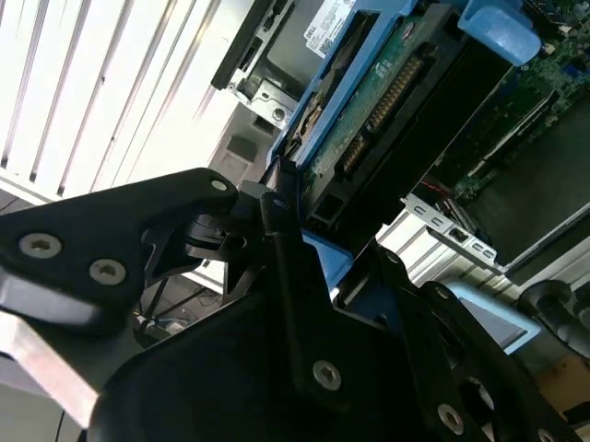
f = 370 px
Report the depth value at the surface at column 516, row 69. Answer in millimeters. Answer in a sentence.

In this image, the depth of the surface at column 516, row 69 is roughly 409 mm.

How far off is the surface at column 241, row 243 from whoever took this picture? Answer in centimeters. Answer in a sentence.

The surface at column 241, row 243 has a depth from the camera of 11.2 cm.

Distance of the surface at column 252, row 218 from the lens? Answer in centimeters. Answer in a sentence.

The surface at column 252, row 218 has a depth from the camera of 11.6 cm.

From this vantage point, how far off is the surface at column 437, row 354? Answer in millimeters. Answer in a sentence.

Along the camera's viewing axis, the surface at column 437, row 354 is 84 mm out.

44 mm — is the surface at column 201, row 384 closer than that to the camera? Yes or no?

No.

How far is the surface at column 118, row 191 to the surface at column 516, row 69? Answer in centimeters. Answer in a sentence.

The straight-line distance between the surface at column 118, row 191 and the surface at column 516, row 69 is 46.5 cm.

